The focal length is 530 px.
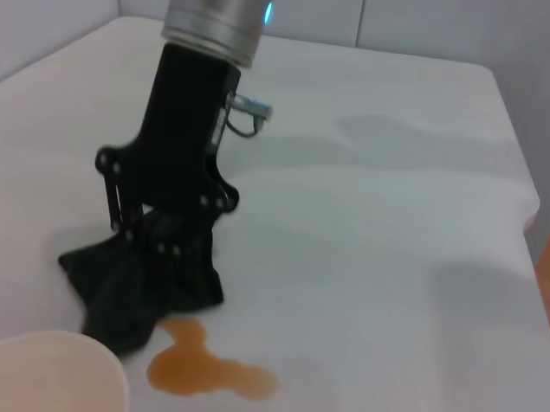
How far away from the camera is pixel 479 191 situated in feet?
1.67

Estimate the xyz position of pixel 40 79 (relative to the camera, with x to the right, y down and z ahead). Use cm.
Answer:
(-28.0, -15.2, 63.5)

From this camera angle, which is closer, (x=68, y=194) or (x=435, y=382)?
(x=435, y=382)

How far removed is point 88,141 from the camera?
522 mm

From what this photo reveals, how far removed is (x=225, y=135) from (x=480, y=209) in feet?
0.86

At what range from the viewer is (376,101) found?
26.37 inches

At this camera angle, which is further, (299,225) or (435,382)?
(299,225)

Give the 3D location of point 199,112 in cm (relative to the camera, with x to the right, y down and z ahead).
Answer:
(-4.3, -5.4, 30.3)

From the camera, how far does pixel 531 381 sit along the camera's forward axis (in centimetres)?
32.6

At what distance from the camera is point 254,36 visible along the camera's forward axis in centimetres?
30.7

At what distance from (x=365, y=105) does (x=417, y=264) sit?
0.994 ft

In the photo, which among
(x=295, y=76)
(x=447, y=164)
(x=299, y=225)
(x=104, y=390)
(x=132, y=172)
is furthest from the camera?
(x=295, y=76)

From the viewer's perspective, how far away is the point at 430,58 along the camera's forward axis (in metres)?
0.83

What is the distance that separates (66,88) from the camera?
24.42 inches

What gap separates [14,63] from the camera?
0.64 m

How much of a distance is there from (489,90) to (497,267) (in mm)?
403

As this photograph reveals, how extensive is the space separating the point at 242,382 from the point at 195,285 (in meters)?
0.07

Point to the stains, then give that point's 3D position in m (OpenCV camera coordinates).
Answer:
(207, 373), at (-0.039, 0.098, 0.309)

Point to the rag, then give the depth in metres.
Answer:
[138,288], 0.330 metres
